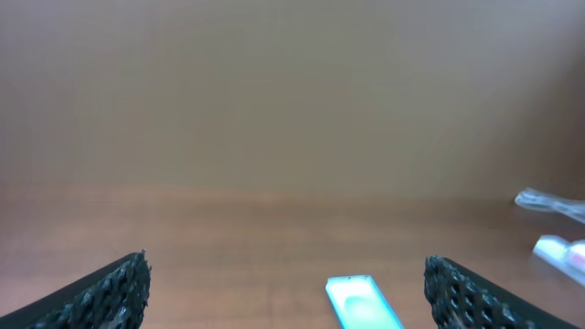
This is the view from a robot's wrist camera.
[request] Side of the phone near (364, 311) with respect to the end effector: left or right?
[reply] right
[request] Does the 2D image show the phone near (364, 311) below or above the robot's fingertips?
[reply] below
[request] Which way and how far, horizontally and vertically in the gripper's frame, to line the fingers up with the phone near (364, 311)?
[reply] right by 0.089 meters, then down by 0.251 meters
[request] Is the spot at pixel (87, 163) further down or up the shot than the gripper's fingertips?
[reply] up
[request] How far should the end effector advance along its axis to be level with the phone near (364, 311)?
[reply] 0.178 meters
